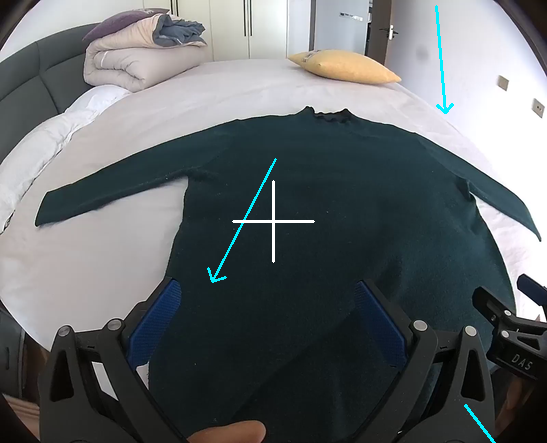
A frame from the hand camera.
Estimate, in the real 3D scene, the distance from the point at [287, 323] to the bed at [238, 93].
around 64.0 cm

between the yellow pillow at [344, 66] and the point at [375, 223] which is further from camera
the yellow pillow at [344, 66]

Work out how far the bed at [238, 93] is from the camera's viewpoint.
around 56.7 cm

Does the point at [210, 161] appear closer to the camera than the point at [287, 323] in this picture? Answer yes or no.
no

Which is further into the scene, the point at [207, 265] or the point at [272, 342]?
the point at [207, 265]

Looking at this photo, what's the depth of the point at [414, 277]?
around 16.4 cm

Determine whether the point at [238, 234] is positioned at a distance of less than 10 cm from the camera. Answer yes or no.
no

